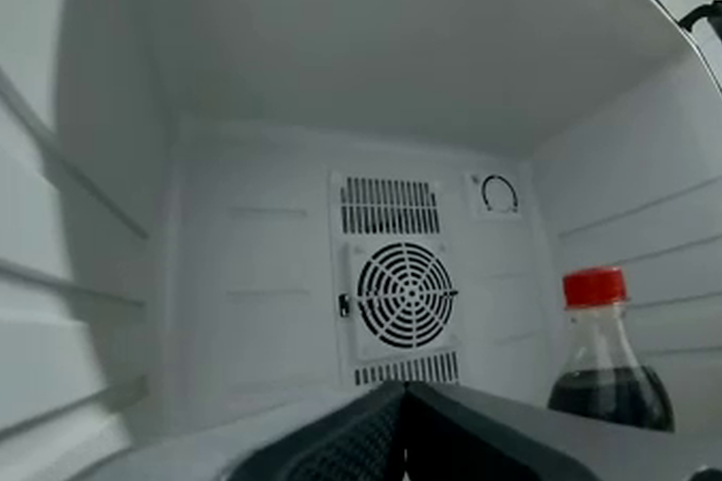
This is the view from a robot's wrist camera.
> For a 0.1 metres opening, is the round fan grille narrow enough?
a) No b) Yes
b)
